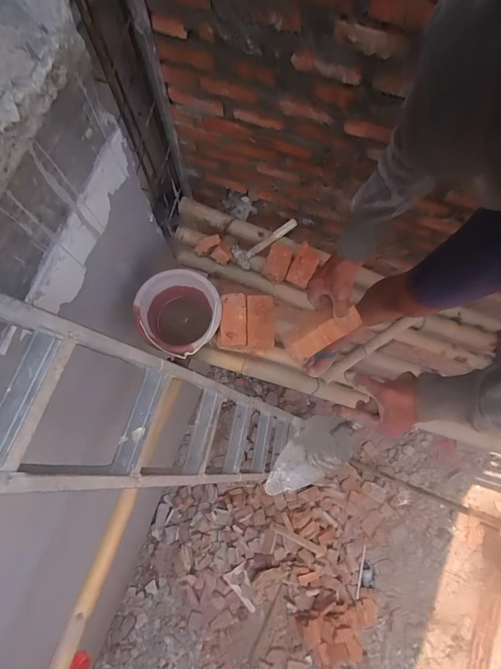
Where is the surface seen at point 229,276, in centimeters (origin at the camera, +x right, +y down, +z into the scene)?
(-7.2, -19.8, 118.8)

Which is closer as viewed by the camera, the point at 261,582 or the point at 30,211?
the point at 30,211

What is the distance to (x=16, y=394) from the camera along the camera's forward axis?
593 mm

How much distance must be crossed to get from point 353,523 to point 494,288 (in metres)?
2.45

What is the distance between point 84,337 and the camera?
65.1 centimetres

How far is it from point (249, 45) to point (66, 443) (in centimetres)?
129.6

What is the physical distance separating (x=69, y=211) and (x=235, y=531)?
257.6 centimetres

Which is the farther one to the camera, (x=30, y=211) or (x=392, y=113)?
(x=392, y=113)

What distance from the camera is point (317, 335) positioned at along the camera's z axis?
64.1 centimetres

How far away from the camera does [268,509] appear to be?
257.9 cm

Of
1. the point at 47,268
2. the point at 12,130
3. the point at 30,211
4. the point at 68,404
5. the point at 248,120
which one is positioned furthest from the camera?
the point at 68,404

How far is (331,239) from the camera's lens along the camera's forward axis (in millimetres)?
1239

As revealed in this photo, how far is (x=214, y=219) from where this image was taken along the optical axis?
118.9 cm

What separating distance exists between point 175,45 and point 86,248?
517mm

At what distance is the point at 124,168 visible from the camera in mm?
853

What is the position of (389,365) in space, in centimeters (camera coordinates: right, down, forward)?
(48.0, 10.6, 117.9)

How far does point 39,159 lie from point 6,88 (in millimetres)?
116

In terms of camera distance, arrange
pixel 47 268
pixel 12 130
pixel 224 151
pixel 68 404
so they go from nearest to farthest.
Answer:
pixel 12 130
pixel 47 268
pixel 224 151
pixel 68 404

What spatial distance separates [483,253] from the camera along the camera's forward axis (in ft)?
1.84

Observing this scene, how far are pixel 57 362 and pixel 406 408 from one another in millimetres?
577

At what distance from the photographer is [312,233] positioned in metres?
1.25

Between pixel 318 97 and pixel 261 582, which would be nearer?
pixel 318 97

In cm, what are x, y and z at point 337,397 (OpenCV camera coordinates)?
(28.8, 21.0, 113.6)
